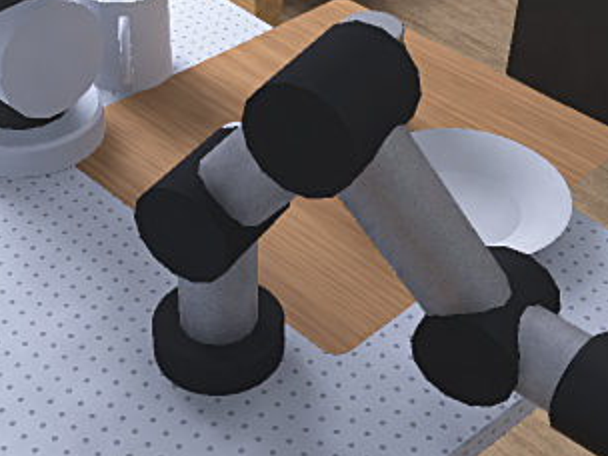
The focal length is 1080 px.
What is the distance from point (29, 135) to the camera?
96.0 centimetres

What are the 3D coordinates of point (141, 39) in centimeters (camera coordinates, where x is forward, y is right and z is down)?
(104.6, -15.9, -18.5)

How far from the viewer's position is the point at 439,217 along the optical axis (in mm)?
648

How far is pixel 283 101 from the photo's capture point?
58.5 cm

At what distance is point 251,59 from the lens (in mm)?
1136

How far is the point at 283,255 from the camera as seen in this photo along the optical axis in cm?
90.1

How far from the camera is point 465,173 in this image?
0.988 meters

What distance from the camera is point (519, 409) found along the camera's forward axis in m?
0.793

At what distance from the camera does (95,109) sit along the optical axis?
0.995m

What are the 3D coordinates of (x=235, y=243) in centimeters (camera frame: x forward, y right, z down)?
(68.8, -4.4, 0.9)

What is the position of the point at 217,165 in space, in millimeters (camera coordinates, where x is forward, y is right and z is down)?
(672, -54, -40)

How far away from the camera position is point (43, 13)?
0.886m

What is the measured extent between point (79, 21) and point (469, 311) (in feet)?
1.454
